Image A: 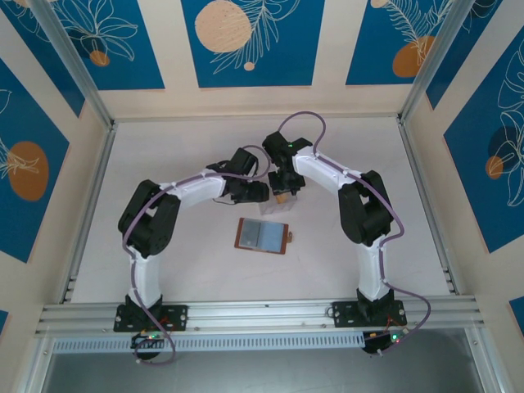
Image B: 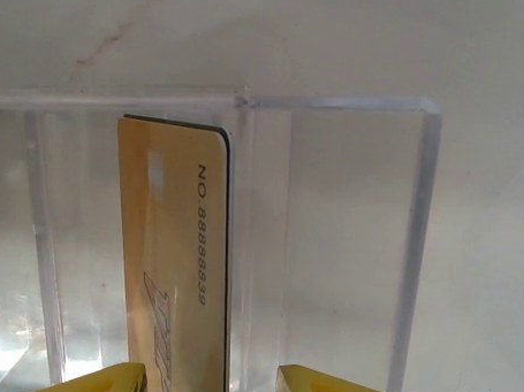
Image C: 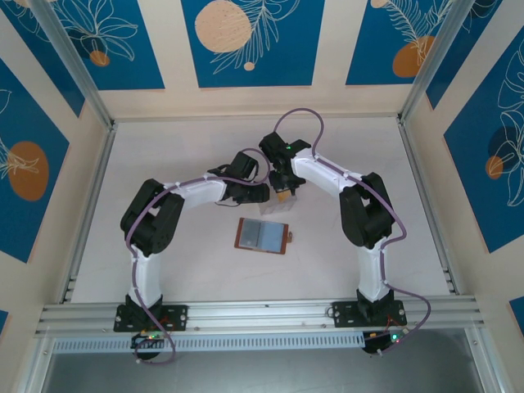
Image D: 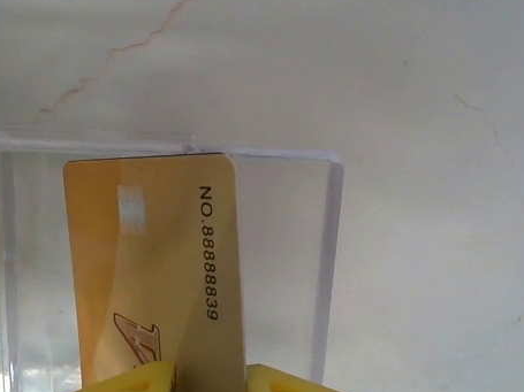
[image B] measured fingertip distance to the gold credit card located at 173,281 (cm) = 2.3
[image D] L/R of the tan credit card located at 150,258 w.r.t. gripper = left
